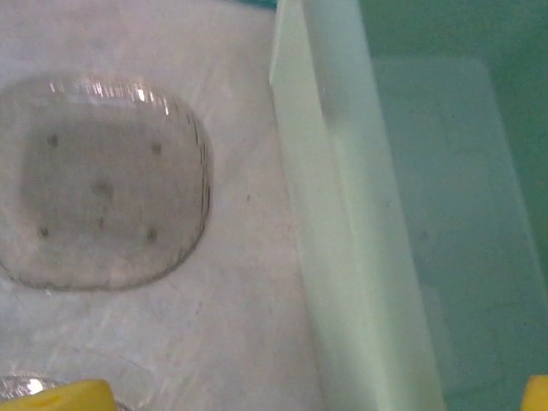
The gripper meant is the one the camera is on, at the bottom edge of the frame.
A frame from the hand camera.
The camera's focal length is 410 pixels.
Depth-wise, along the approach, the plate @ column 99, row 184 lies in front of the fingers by 19.8cm.
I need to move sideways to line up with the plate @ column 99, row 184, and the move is 14.4cm left.
